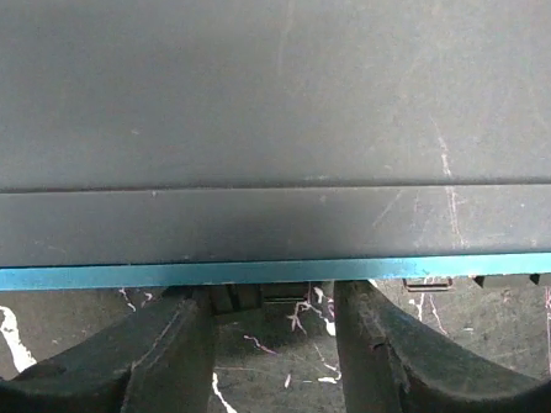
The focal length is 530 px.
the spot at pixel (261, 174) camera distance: 4.0 in.
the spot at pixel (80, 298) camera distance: 6.1 in.
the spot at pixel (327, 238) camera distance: 4.2 in.
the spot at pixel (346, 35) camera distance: 3.8 in.
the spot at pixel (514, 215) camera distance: 4.3 in.
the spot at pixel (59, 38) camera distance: 3.7 in.
